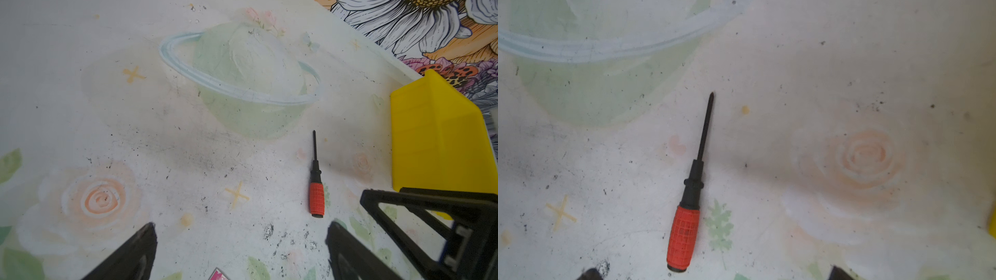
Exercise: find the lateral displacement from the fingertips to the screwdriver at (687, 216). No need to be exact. Left: 17 mm.
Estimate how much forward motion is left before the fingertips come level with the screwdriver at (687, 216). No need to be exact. 62 mm.
